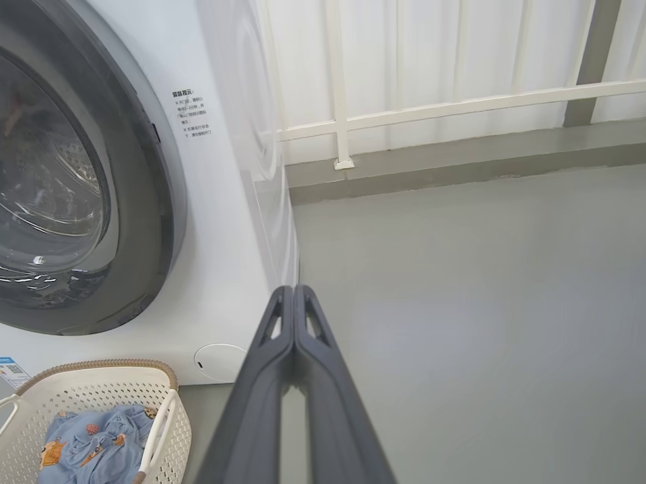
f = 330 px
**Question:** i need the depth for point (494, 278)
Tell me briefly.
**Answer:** 0.758 m, roughly.

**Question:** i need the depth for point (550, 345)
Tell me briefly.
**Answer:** 0.601 m, roughly.

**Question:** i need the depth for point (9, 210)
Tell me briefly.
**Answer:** 0.414 m, roughly.

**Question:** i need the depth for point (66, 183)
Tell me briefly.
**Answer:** 0.403 m, roughly.

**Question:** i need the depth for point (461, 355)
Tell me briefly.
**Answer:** 0.599 m, roughly.

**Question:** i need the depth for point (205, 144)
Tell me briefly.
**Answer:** 0.332 m, roughly.

